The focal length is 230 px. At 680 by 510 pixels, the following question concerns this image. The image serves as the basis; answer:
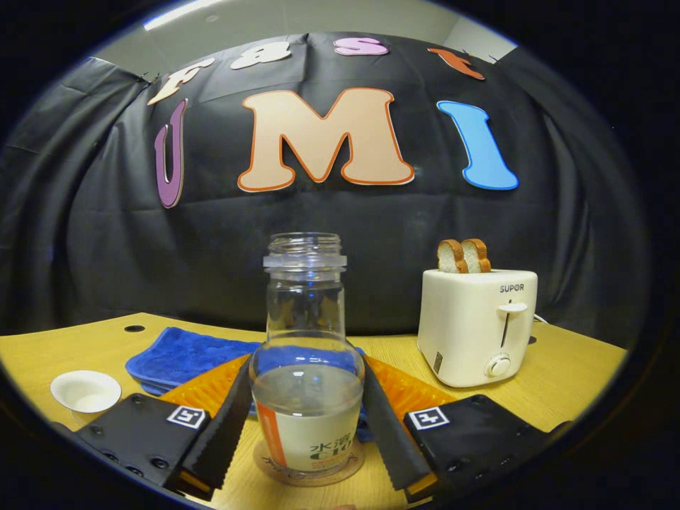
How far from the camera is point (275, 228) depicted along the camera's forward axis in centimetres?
44.0

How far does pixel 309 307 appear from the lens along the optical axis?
0.100 meters

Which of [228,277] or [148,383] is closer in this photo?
[148,383]

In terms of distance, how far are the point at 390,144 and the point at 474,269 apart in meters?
0.324

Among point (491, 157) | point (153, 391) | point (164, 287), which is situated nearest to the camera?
point (153, 391)

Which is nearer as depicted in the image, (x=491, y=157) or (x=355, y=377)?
(x=355, y=377)

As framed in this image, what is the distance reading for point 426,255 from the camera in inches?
16.83

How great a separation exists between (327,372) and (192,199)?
55.0 cm

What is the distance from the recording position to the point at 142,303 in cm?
48.6

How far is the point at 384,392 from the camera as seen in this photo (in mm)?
94

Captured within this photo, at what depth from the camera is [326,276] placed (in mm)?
102

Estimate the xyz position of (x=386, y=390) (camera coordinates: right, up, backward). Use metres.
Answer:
(0.026, -0.079, -0.095)

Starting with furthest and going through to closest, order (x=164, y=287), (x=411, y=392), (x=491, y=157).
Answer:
(x=164, y=287) > (x=491, y=157) > (x=411, y=392)

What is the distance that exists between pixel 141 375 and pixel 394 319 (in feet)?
1.543

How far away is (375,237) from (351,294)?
13.6cm

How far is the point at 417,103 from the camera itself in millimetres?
419

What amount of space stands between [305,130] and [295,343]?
485 mm

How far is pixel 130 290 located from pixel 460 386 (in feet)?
2.889

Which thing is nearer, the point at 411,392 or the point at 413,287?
the point at 411,392

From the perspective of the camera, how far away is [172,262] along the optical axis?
1.529 ft

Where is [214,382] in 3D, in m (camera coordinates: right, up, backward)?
(-0.066, -0.079, -0.090)

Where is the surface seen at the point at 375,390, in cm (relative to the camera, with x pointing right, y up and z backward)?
(2.1, -8.0, -9.8)

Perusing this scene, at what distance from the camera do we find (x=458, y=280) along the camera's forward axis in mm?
240
